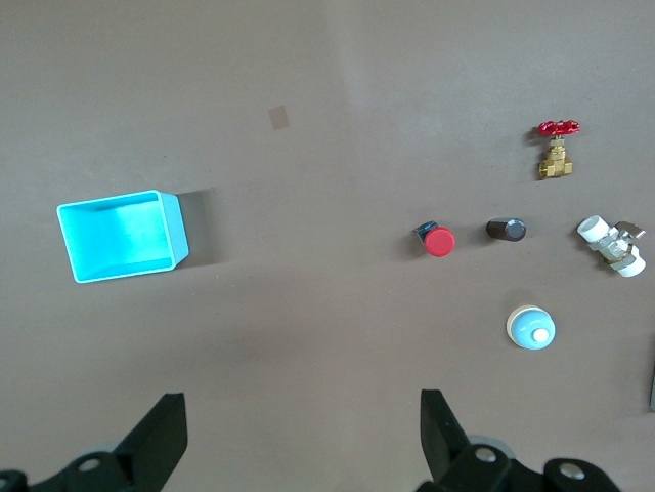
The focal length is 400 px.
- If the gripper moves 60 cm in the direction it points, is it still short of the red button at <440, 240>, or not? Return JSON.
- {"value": false}
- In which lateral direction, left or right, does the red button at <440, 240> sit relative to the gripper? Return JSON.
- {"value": "right"}
